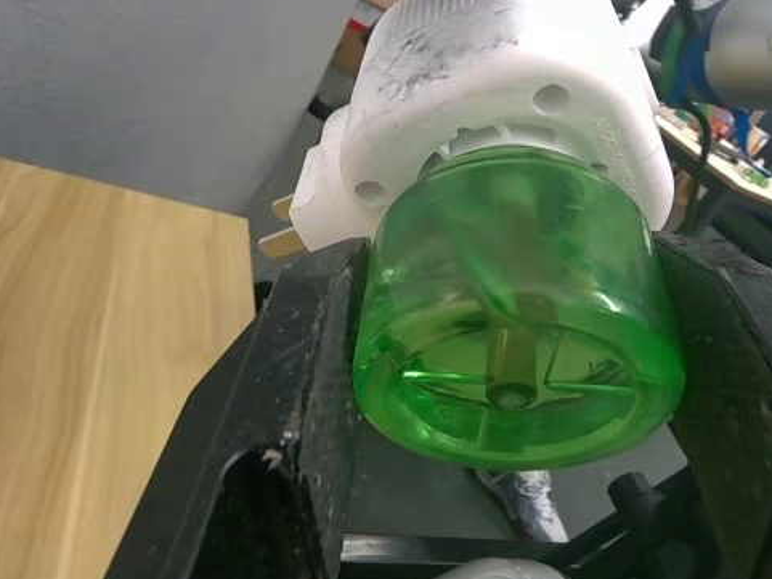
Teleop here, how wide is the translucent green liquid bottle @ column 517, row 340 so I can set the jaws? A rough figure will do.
4 centimetres
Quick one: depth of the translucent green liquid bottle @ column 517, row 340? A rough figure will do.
8 centimetres
